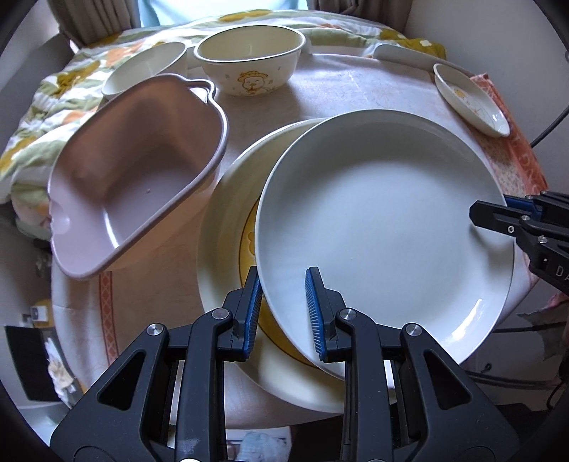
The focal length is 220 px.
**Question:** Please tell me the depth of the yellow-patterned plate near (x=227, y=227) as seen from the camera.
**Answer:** Somewhere near 0.126 meters.

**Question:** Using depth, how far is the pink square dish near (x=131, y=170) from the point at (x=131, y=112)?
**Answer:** 0.057 meters or so.

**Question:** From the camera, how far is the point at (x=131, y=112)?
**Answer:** Close to 0.145 meters.

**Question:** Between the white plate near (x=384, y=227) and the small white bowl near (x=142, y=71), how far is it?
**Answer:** About 0.336 meters.

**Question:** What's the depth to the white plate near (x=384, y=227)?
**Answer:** About 0.130 meters.

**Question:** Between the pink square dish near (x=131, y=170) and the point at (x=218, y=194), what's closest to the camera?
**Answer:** Pretty sure it's the point at (x=218, y=194).

